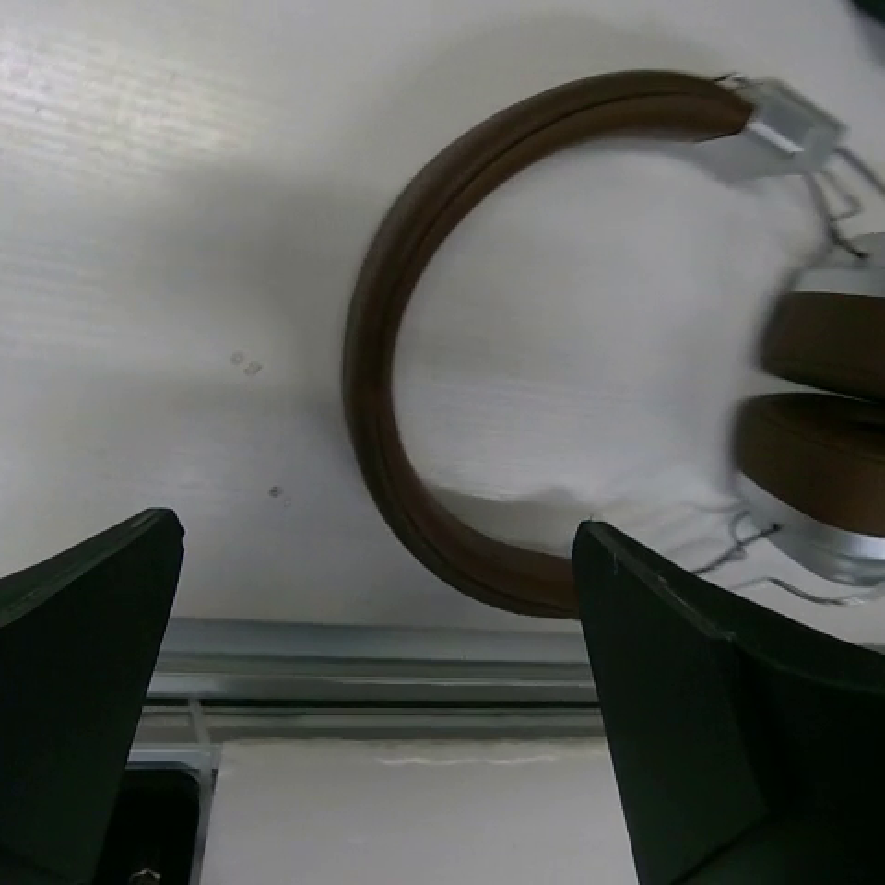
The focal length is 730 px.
**If the gripper slid straight sideways into the brown headband at pixel 637,102, which side of the brown headband at pixel 637,102, as the camera sees it, would take the hit, left or right?**
Left

**The brown headband at pixel 637,102 lands on which side, right or left, if the image is flipped top-to-bottom?**
Right

